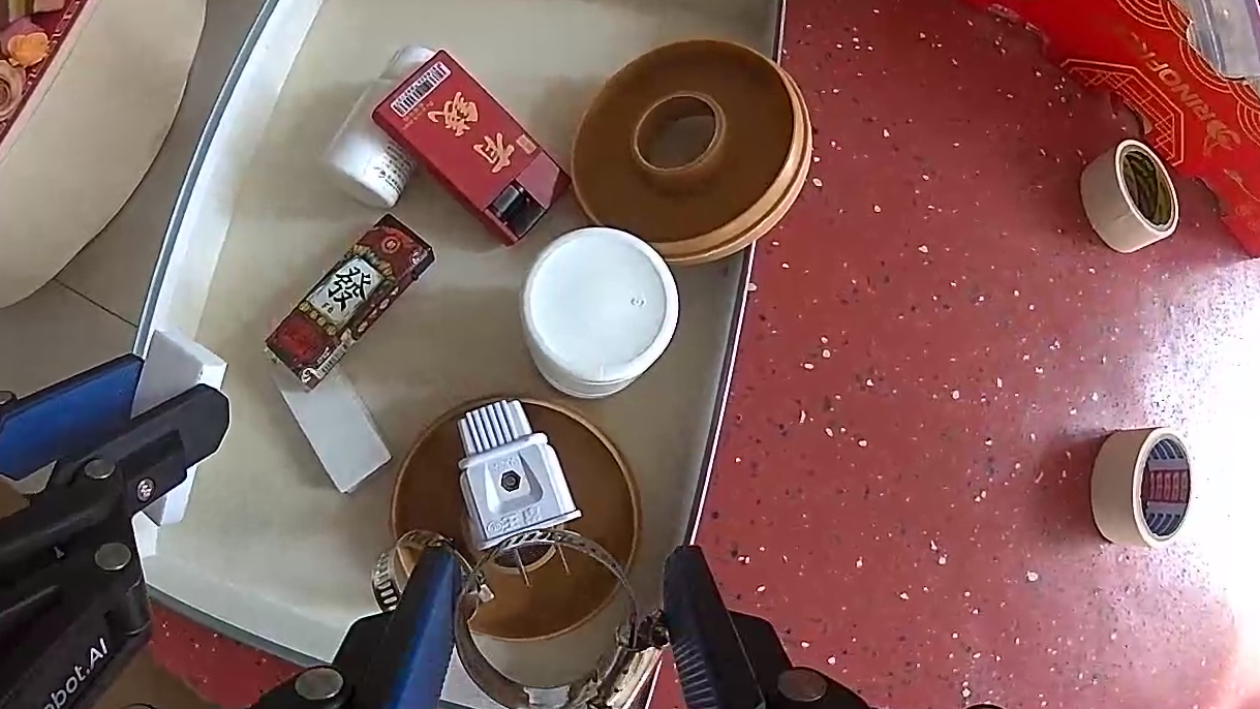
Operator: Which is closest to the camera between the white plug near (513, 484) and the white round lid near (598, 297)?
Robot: Comparing how far the white plug near (513, 484) and the white round lid near (598, 297) are from the camera, the nearer is the white round lid.
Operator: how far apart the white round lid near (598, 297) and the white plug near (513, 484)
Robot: Straight-line distance, the white round lid near (598, 297) to the white plug near (513, 484): 6.6cm.
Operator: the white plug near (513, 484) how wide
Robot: A gripper closing on the white plug near (513, 484) needs an opening of about 3.0cm.
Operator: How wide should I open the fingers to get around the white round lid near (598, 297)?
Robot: A gripper closing on the white round lid near (598, 297) needs an opening of about 3.8cm.
